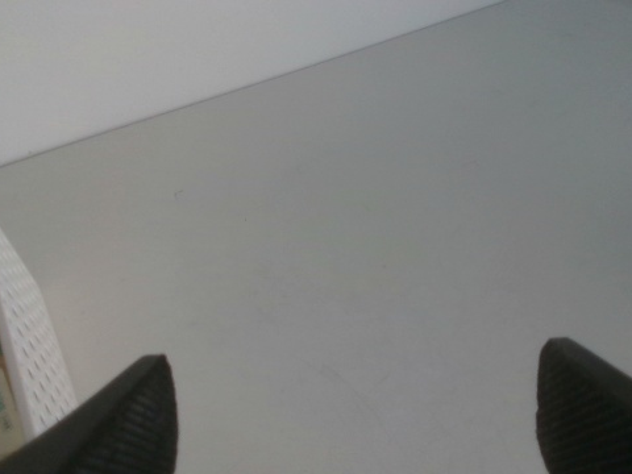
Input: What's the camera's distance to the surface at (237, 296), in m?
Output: 0.467 m
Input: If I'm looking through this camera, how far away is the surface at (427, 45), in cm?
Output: 65.0 cm
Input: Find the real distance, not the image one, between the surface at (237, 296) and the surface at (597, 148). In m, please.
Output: 0.344 m
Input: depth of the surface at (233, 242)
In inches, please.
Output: 19.8 in
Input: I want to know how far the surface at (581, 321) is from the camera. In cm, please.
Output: 42.4 cm
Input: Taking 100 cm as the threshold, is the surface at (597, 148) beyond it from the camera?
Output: nope
